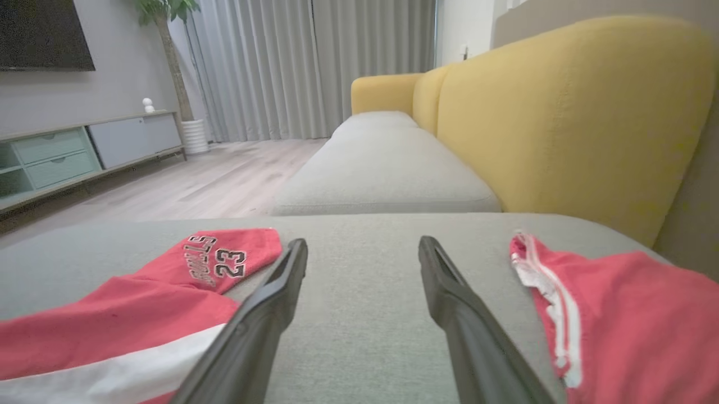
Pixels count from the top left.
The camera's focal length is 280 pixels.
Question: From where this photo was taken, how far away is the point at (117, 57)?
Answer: 2.37 metres

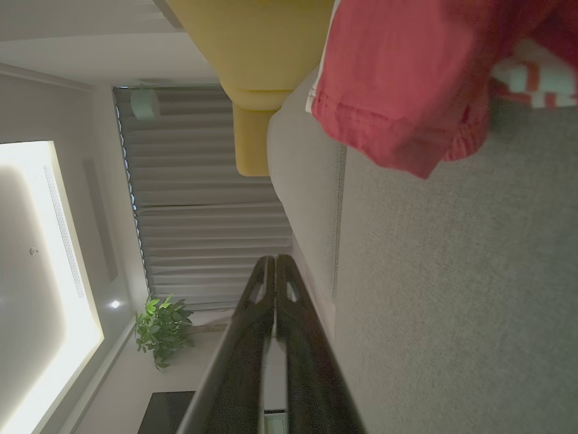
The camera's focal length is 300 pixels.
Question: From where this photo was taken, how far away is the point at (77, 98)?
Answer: 3.11 metres

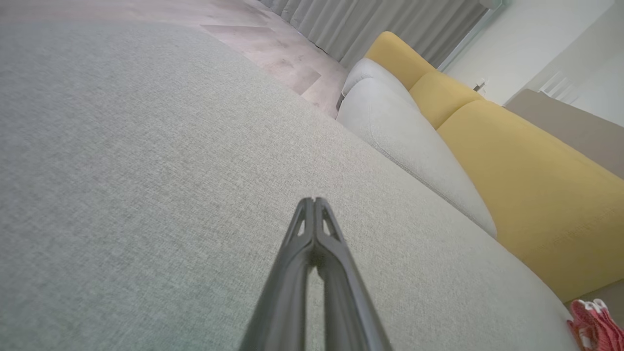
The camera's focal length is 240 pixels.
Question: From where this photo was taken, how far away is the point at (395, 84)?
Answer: 1.88 metres

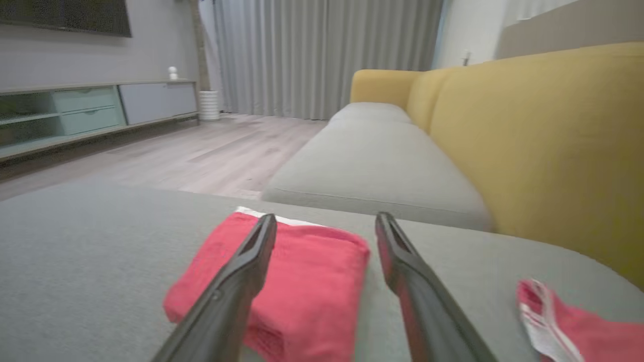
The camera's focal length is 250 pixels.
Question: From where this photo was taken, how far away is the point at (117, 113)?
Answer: 1.95 metres

